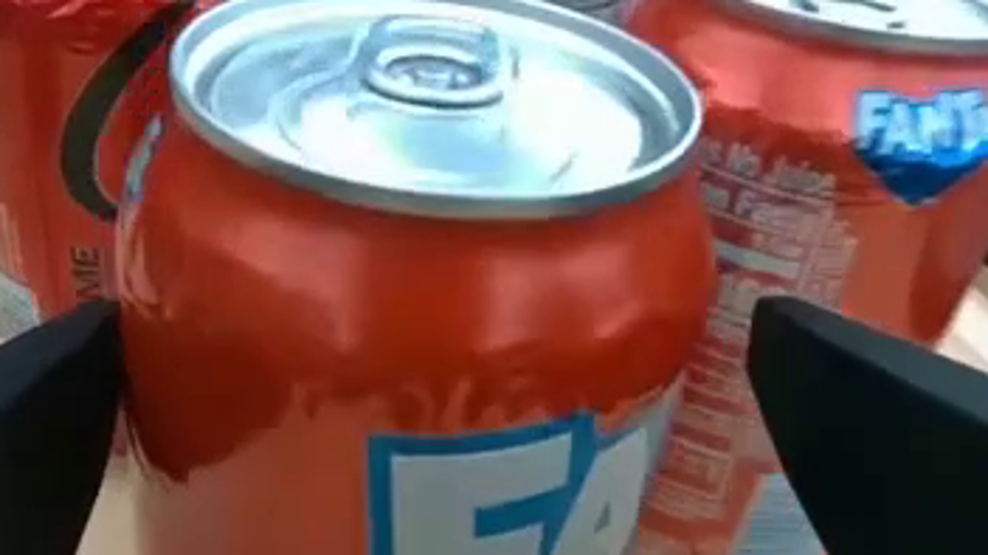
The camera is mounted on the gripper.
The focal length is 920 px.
Using a camera frame where z increases straight out from the lens, is the z value of the red Fanta can at <426, 311> larger than that of the others at <102, 85>?
no
Suppose I rotate this shot 90° counterclockwise to make it portrait. Will the red Fanta can at <426, 311> sit lower or higher in the frame than the others at <102, 85>?
higher
After releasing the others at <102, 85>, which way in the camera image should the wrist move to get to the red Fanta can at <426, 311>, left or right?
right
